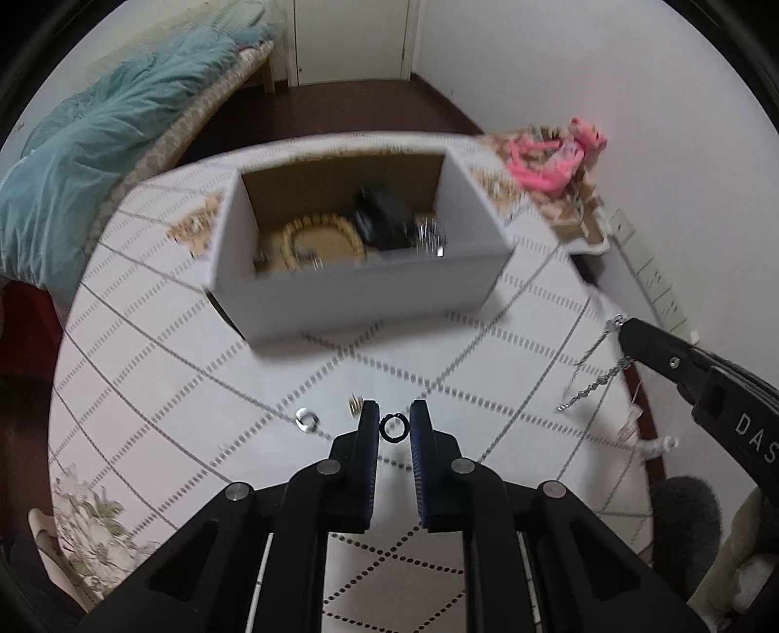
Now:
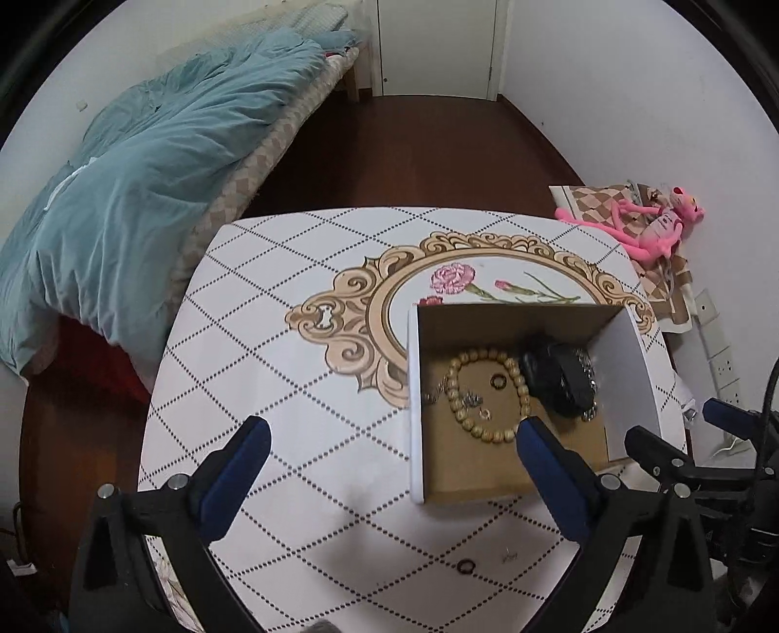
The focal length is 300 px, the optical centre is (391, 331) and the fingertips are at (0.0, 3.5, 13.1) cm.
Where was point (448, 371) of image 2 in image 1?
[283, 236]
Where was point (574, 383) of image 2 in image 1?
[392, 213]
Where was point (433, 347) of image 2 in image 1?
[271, 218]
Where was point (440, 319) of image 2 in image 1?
[268, 185]
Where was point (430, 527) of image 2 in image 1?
[267, 377]
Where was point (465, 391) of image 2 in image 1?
[300, 251]
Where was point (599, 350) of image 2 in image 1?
[441, 207]
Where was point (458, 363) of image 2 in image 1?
[293, 228]
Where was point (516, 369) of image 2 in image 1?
[350, 228]
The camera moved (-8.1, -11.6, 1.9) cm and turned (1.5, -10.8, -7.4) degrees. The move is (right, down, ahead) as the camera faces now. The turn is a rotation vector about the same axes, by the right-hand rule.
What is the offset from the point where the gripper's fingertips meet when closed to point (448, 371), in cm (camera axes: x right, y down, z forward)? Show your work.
Match in image 1: (283, 236)
Lens distortion: too large to triangulate
Depth ~ 23.6 cm
Right of the camera ~ 4.6 cm
Down from the camera ~ 3.3 cm
From the fingertips = (right, down, depth) - fingertips = (4.6, 3.3, 23.6) - (0.0, 3.5, 13.1) = (4.6, -0.2, 10.5) cm
Between the fingers? no
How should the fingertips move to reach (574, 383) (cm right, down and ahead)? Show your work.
Match in image 1: (392, 213)
Lens distortion: too large to triangulate
Depth ~ 17.9 cm
Right of the camera ~ 12.7 cm
Down from the camera ~ 3.7 cm
From the fingertips = (right, down, depth) - fingertips = (12.7, 3.7, 17.9) - (0.0, 3.5, 13.1) = (12.7, 0.2, 4.8) cm
Between the fingers? no
